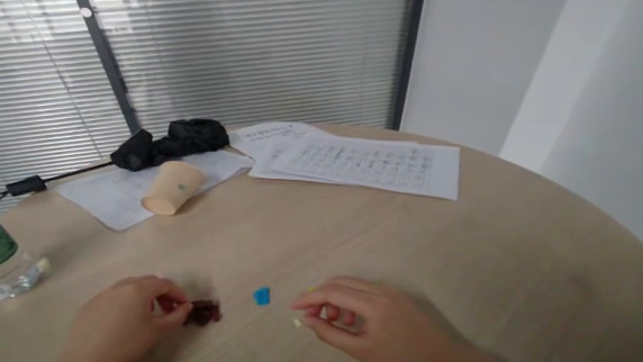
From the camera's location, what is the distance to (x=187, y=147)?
2.117 ft

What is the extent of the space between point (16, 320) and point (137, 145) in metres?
0.39

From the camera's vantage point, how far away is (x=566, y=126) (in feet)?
3.69

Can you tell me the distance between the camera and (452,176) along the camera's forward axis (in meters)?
0.62

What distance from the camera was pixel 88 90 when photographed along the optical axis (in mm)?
3139

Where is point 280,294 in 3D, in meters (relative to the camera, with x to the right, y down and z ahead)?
(-0.044, 0.159, 0.378)

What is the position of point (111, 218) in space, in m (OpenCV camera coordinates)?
(-0.304, 0.072, 0.479)

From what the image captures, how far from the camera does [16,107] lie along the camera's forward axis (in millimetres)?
2604

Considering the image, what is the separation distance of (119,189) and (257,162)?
0.24m

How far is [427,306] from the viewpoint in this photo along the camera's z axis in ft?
1.23

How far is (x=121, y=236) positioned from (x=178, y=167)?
154mm

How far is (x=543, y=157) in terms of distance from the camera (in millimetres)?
1168

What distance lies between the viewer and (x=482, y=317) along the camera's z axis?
1.206 ft

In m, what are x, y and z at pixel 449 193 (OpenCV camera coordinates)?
(0.182, 0.025, 0.568)

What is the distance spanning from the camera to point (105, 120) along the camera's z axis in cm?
297.5

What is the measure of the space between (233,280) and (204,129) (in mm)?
408
